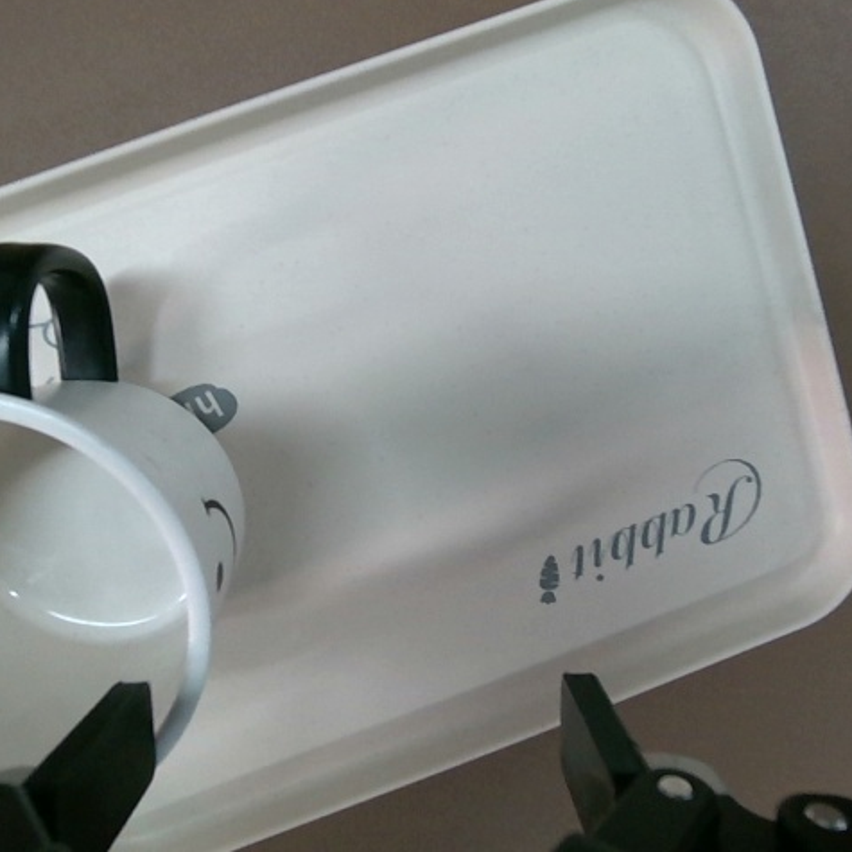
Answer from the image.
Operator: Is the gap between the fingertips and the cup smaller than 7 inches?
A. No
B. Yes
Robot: B. Yes
